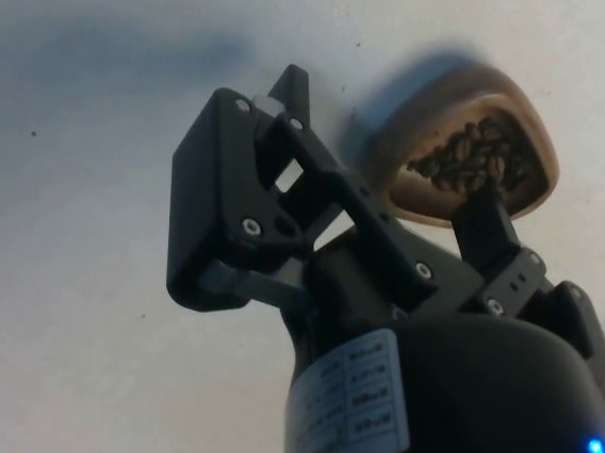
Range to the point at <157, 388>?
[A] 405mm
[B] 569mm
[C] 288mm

A

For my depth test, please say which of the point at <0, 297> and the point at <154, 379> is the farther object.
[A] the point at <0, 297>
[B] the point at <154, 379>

B

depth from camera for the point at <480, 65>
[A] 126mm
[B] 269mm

B

